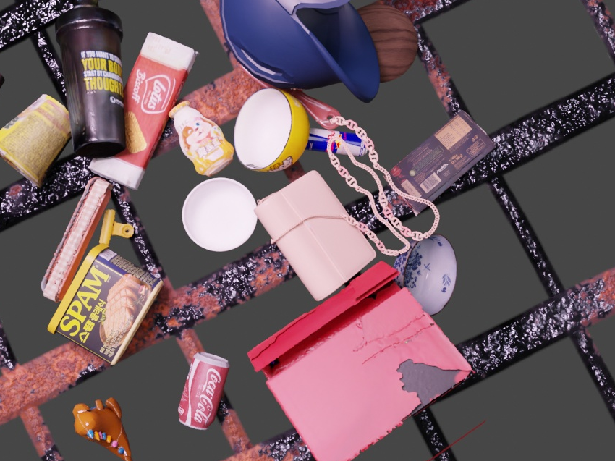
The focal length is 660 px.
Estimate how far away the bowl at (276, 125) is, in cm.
93.4
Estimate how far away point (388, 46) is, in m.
0.952
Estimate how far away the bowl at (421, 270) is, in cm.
92.4
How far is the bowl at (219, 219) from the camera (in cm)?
94.7
